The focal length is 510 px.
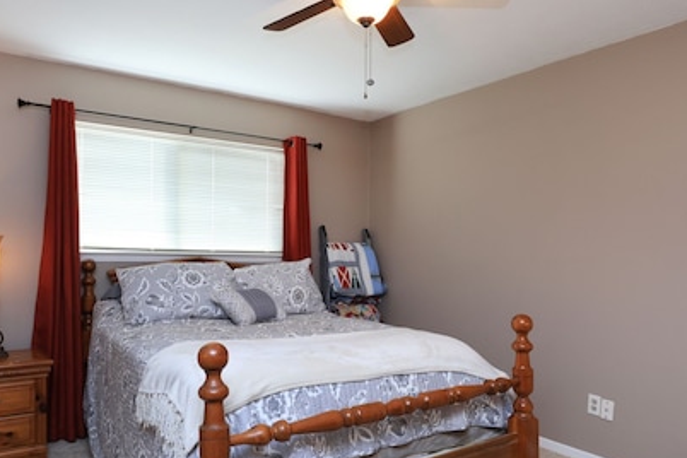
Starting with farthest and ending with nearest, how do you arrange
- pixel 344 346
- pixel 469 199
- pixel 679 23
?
pixel 469 199 → pixel 679 23 → pixel 344 346

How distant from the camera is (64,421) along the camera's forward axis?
2998 mm

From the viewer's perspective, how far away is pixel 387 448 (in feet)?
6.07

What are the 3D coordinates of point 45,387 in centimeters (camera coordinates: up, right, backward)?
(-87, -164, -261)

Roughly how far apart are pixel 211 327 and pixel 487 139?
7.69 ft

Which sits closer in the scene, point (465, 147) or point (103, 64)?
point (103, 64)

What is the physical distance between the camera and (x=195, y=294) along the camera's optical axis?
9.98ft

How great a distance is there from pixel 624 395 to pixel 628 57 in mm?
1884

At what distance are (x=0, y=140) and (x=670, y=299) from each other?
392 centimetres

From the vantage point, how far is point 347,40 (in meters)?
3.03

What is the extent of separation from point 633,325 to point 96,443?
3.07m

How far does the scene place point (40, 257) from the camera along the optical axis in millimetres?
3104

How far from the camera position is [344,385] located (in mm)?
1801

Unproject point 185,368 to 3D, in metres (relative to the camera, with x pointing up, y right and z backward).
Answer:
(-0.49, -0.55, -1.70)

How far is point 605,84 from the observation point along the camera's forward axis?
10.4 ft

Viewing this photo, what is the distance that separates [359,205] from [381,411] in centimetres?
311

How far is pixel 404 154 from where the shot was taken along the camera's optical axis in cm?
446

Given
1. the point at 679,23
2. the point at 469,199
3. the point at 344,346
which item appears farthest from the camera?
the point at 469,199

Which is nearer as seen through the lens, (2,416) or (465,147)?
(2,416)

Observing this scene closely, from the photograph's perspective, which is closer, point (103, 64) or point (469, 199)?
point (103, 64)

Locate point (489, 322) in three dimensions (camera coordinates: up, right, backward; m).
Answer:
(-0.67, 1.01, -3.68)

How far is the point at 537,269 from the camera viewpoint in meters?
3.42

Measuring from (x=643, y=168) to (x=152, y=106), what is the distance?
10.1 ft
